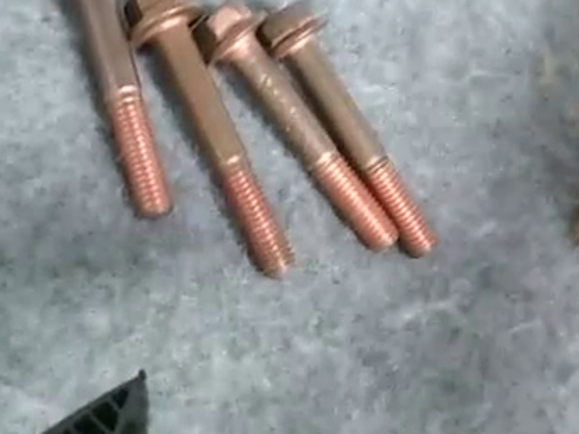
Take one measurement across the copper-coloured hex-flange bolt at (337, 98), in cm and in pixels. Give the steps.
True size ≈ 7.5 cm
Edge pixels: (278, 11), (436, 242)
Apparent size = sqrt((436 - 278)^2 + (242 - 11)^2) = 280 px
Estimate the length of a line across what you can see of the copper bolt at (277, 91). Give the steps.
True size ≈ 7.4 cm
Edge pixels: (212, 14), (398, 233)
Apparent size = sqrt((398 - 212)^2 + (233 - 14)^2) = 287 px
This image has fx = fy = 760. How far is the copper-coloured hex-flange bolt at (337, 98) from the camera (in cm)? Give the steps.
Depth = focal length * true size / apparent size = 760 * 7.5 / 280 = 20.4 cm
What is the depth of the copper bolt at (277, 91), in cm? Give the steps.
Depth = focal length * true size / apparent size = 760 * 7.4 / 287 = 19.6 cm
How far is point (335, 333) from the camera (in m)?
0.194
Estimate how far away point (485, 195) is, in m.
0.228
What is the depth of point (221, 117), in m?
0.186
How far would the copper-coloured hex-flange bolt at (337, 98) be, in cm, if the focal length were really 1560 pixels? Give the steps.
Depth = focal length * true size / apparent size = 1560 * 7.5 / 280 = 41.8 cm
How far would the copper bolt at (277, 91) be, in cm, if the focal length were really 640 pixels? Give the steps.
Depth = focal length * true size / apparent size = 640 * 7.4 / 287 = 16.5 cm
